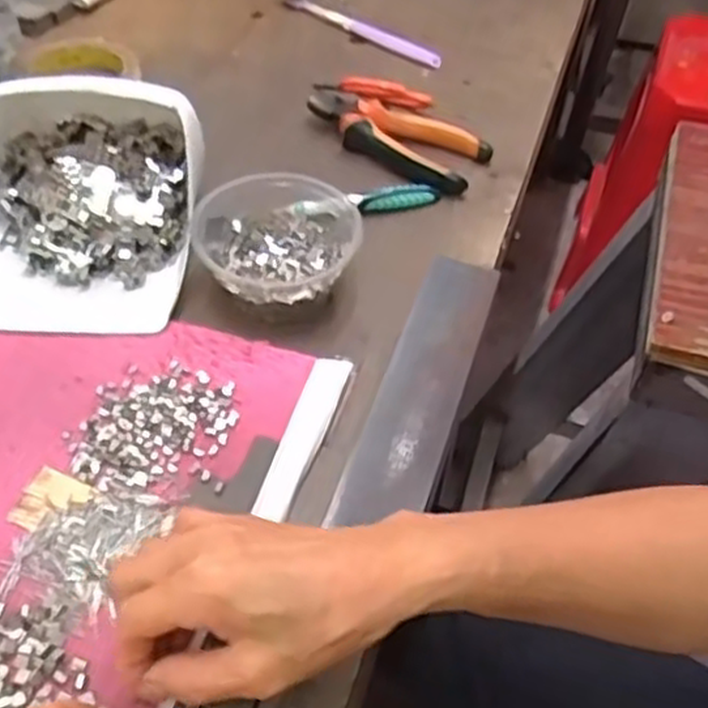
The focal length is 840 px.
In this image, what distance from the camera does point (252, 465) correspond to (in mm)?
465

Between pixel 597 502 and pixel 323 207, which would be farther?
pixel 323 207

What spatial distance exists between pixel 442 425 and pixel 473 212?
8.25 inches

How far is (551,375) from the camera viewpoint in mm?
1087

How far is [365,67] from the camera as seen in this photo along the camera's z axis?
0.78 metres

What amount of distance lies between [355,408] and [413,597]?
0.576ft

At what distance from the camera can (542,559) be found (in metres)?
0.36

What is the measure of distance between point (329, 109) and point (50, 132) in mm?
214

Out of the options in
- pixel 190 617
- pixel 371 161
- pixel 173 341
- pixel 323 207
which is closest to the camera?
pixel 190 617

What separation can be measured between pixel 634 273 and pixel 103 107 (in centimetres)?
57.0

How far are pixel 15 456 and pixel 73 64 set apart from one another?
0.40 metres

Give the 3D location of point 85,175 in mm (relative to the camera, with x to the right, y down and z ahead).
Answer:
(-178, -118, 561)

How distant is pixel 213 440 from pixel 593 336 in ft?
2.15

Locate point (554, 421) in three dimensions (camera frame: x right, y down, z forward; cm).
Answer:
(27.6, 9.3, 115.8)

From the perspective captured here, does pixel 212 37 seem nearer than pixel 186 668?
No

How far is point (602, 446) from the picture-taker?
68.2cm

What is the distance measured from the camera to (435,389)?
1.674 feet

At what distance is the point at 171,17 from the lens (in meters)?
0.78

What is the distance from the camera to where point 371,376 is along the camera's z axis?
0.52 metres

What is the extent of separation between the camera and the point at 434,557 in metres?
0.35

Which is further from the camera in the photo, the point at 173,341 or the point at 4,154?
the point at 4,154

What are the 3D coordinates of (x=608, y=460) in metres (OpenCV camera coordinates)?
(0.208, 0.087, 0.688)

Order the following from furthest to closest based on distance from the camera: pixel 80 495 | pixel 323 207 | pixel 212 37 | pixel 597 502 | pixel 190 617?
pixel 212 37 > pixel 323 207 > pixel 80 495 > pixel 597 502 > pixel 190 617
